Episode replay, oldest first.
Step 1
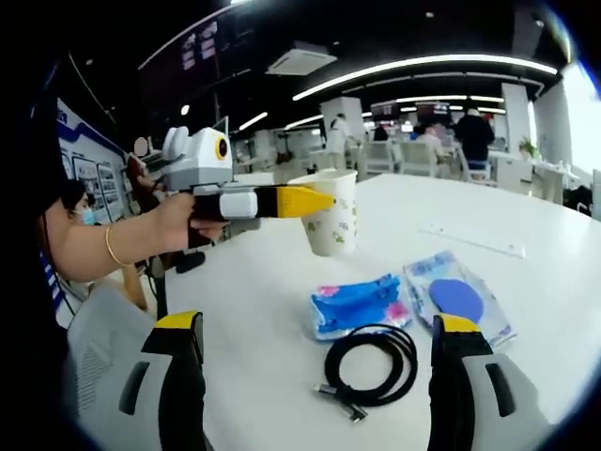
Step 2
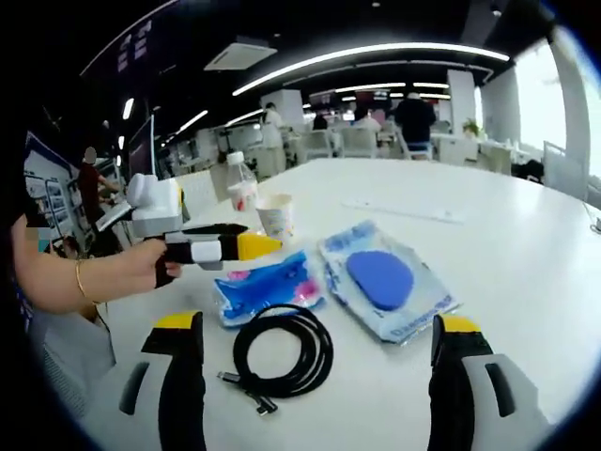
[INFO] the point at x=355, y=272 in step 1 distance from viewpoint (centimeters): 35.8
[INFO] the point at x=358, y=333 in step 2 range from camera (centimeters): 18.8
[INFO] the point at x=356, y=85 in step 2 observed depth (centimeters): 451.6
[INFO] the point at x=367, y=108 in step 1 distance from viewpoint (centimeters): 505.0
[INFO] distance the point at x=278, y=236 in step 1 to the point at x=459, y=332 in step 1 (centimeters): 52.1
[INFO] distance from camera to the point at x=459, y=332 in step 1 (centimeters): 6.6
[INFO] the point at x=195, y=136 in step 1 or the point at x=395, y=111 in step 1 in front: point at x=195, y=136 in step 1
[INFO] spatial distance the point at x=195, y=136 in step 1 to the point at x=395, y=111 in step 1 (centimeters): 357.1
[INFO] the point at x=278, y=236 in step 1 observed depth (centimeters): 55.9
